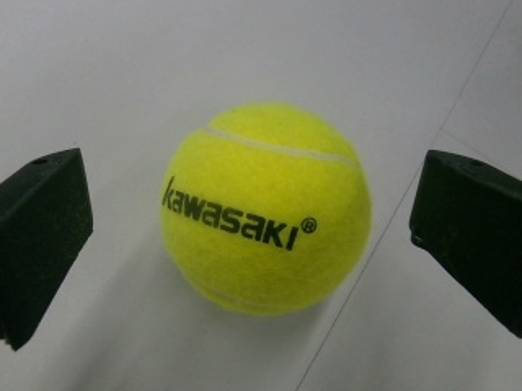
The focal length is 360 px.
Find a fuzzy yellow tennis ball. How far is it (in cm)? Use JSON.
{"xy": [266, 209], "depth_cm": 8.5}
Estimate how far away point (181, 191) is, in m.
0.095
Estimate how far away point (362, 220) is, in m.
0.097
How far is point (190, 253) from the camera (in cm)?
9.6
